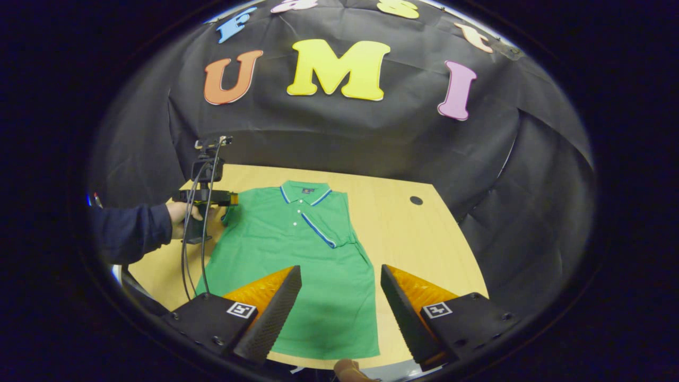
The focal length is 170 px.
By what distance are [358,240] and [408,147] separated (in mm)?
462

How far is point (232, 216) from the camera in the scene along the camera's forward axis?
0.442 metres

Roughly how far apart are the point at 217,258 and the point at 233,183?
36.5cm

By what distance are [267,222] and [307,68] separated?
24.14 inches

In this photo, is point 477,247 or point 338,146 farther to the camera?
point 477,247

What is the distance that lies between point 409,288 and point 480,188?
0.958 m

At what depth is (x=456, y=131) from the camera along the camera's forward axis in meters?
0.539

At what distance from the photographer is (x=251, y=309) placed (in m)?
0.063

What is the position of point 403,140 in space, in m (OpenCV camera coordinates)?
(0.247, -0.247, 0.606)

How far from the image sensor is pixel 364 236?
1.481ft

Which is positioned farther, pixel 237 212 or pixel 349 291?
pixel 237 212

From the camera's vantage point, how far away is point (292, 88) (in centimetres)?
49.2

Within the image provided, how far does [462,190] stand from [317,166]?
2.474ft

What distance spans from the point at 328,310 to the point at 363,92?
720 mm

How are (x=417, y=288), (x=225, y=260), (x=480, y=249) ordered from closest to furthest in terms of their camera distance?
1. (x=417, y=288)
2. (x=225, y=260)
3. (x=480, y=249)

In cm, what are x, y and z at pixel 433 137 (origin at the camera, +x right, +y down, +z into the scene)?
(37.5, -26.8, 57.6)

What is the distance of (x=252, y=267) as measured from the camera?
1.063 feet

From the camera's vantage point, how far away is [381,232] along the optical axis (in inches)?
18.47

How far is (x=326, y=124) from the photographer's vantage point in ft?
1.915

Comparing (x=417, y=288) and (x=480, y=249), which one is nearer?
(x=417, y=288)

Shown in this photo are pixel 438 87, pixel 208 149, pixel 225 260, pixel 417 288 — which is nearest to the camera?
pixel 417 288

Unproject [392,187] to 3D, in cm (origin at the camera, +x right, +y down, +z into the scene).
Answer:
(21.4, -4.1, 68.2)

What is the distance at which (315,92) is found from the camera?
50.3 centimetres
